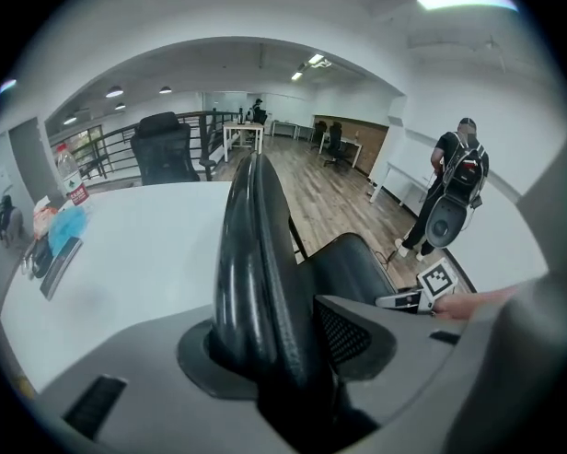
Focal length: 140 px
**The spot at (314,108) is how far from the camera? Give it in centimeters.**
Approx. 502.6 cm.

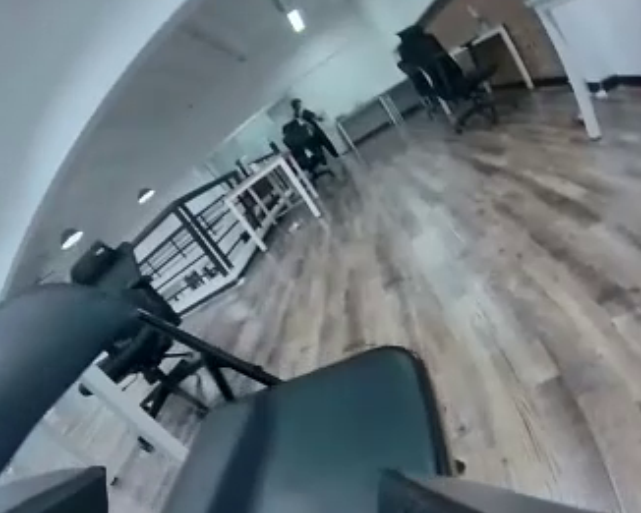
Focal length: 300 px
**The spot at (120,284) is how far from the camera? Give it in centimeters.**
Approx. 151.1 cm.

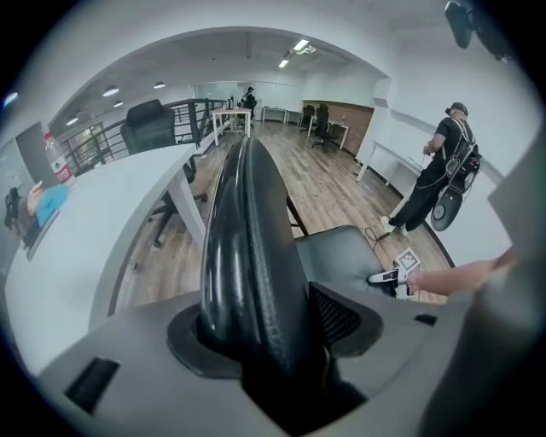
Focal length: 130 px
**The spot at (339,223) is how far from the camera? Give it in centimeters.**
Approx. 127.2 cm.

